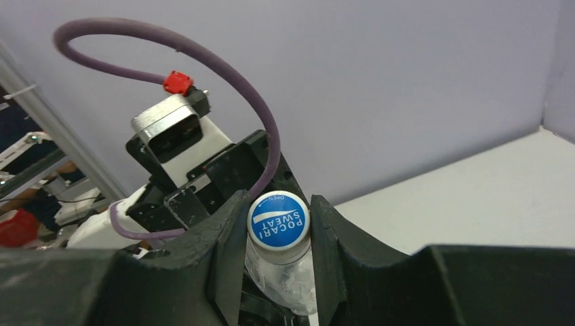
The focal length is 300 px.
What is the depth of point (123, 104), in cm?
58.1
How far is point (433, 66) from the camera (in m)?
0.623
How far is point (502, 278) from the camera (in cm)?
3.2
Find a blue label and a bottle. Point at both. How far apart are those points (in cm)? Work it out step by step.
Blue label: at (278, 216), depth: about 12.9 cm
Bottle: at (278, 249), depth: about 12.6 cm
Gap across the image: about 1.3 cm
Depth gap = 12.9 - 12.6 = 0.3 cm
Total distance = sqrt(gap across the image^2 + depth gap^2) = sqrt(1.3^2 + 0.3^2) = 1.3 cm
